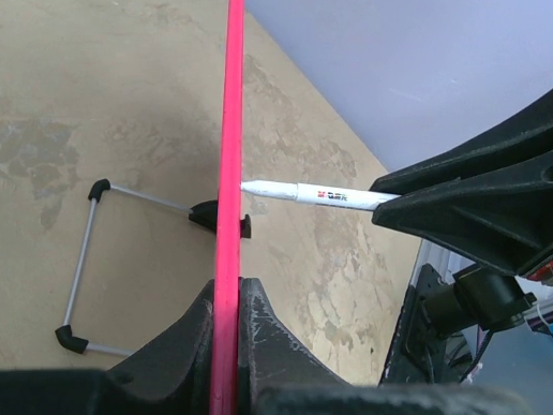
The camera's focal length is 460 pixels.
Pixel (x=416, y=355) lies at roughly 60 cm from the camera.
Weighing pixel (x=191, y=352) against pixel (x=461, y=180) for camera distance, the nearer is pixel (x=191, y=352).
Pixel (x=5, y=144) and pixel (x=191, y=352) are 37 cm apart.
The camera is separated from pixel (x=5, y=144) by 38 cm.
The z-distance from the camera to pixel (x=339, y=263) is 61 cm.
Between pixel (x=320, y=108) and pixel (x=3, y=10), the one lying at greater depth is pixel (x=320, y=108).
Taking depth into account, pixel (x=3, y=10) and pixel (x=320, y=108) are 50 cm apart.
